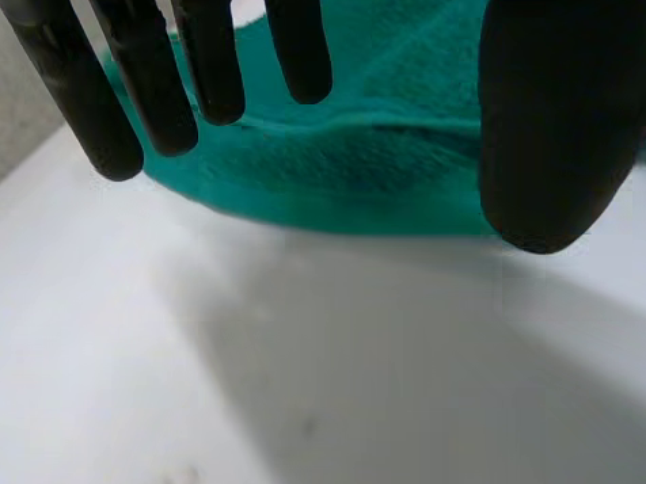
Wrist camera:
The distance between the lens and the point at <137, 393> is 0.19m.
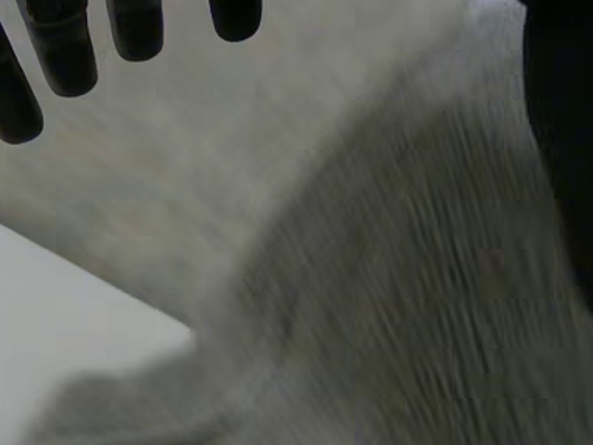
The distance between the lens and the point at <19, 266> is 0.45m.
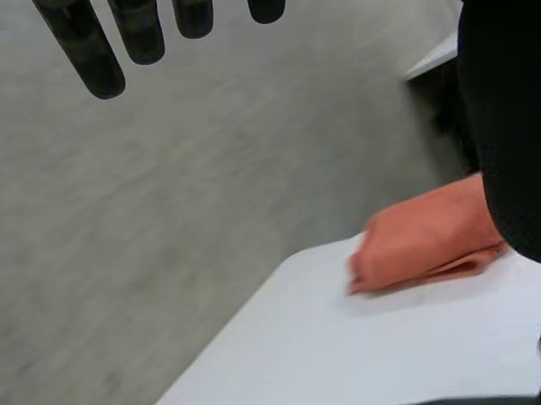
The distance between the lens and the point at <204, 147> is 0.88m.
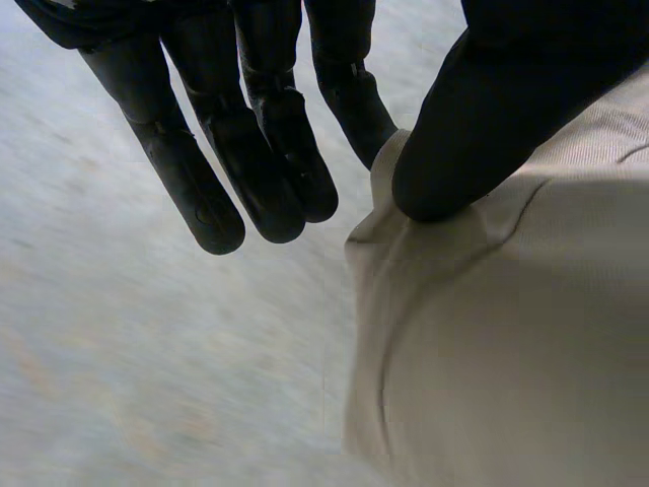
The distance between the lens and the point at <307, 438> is 0.50m.
